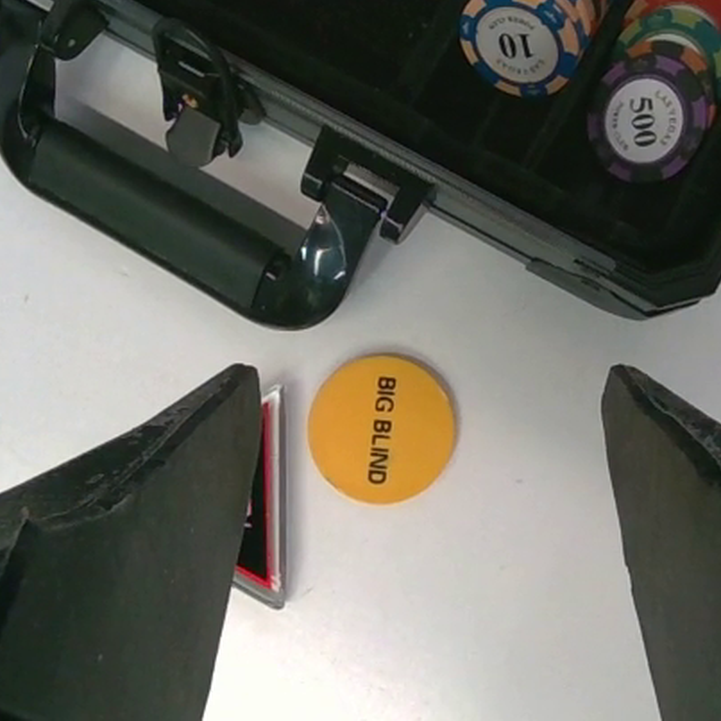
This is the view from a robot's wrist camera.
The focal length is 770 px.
the yellow disc width estimate: 0.05m
the yellow disc @ 380,415 distance from the case handle @ 279,281: 0.05m
